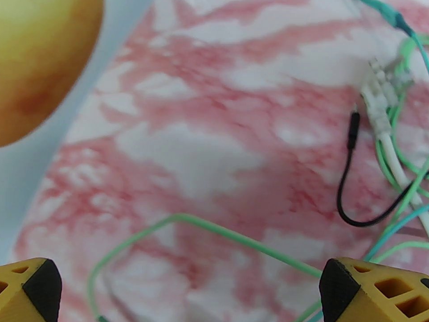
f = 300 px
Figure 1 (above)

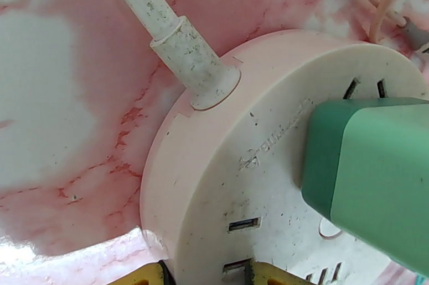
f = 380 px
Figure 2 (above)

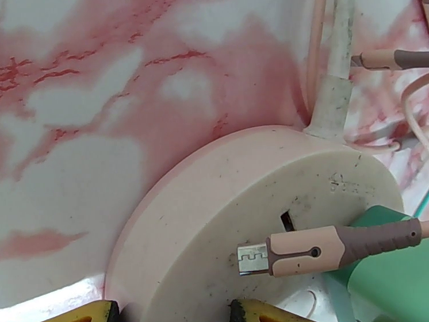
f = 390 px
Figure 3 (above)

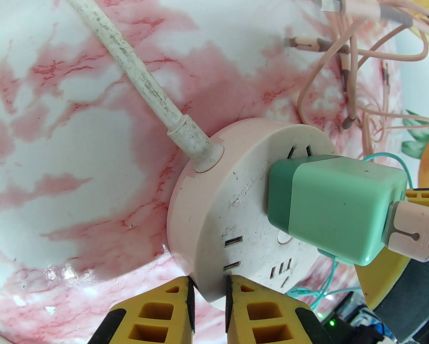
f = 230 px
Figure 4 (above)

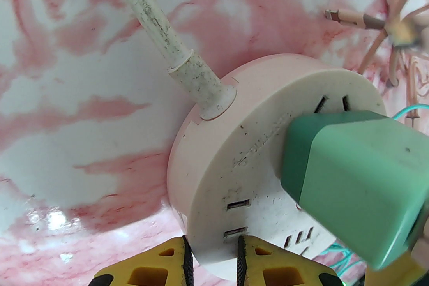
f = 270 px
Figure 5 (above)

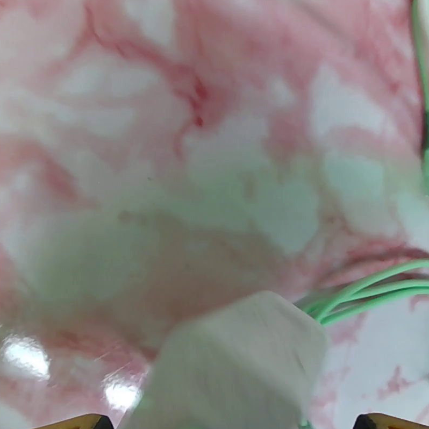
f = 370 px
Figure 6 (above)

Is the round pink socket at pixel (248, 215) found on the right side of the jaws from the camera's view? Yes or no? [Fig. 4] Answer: Yes
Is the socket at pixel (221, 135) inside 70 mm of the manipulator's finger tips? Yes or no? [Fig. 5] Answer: Yes
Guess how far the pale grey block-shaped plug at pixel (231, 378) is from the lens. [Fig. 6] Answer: The pale grey block-shaped plug at pixel (231, 378) sits about 74 mm away.
